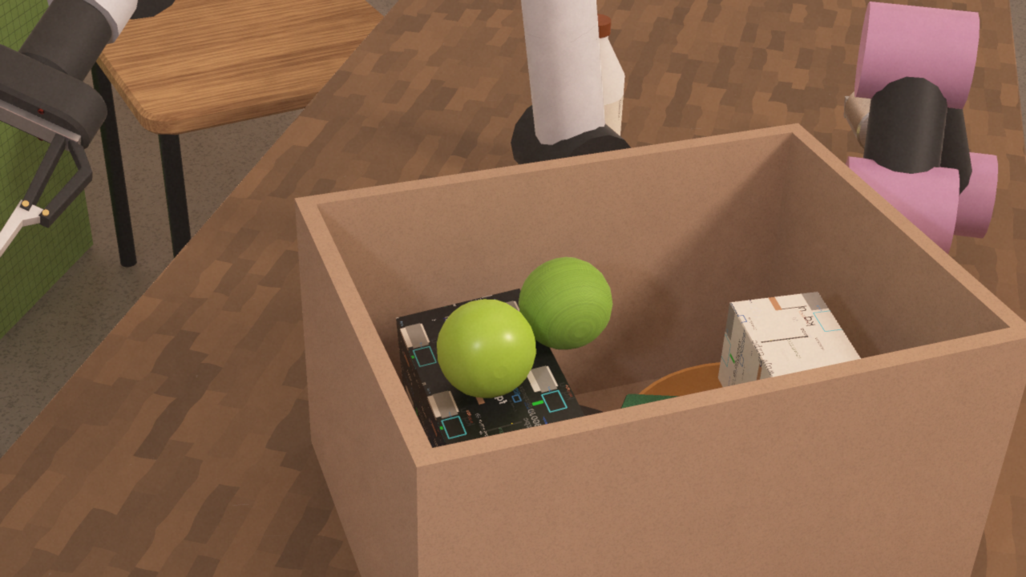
In the depth comparison of the spot at [284, 332] and the spot at [810, 541], the closer one is the spot at [810, 541].
The spot at [534, 542] appears at a camera distance of 31.8 inches.
Looking at the spot at [984, 68] and the spot at [465, 300], the one further back is the spot at [984, 68].
Relative to the camera, the spot at [537, 233] sits at a depth of 41.4 inches.
The camera depth at the spot at [482, 265] is 41.4 inches.
